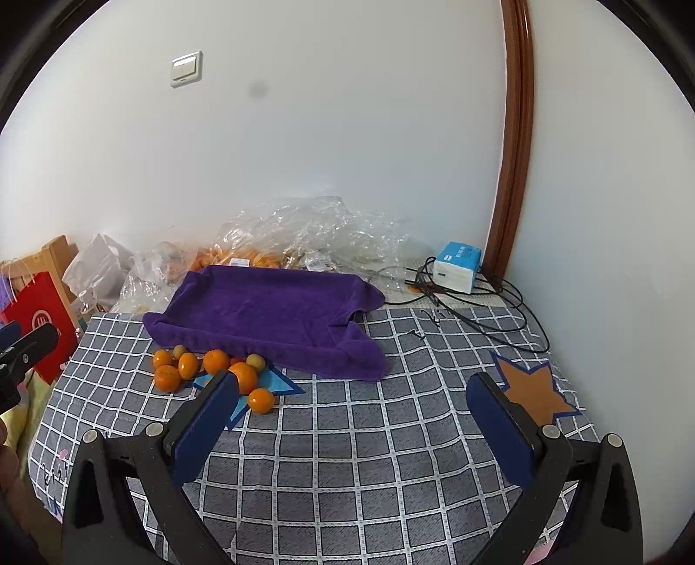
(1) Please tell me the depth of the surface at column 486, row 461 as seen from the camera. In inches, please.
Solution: approximately 9.1 inches
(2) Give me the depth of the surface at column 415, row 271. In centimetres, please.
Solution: approximately 60.4 centimetres
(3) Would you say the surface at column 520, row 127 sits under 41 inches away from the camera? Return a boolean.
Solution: true
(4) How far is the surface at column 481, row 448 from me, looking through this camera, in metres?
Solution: approximately 0.245 metres
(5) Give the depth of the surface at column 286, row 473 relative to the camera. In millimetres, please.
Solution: approximately 231 millimetres
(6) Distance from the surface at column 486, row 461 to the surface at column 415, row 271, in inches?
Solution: approximately 17.5 inches
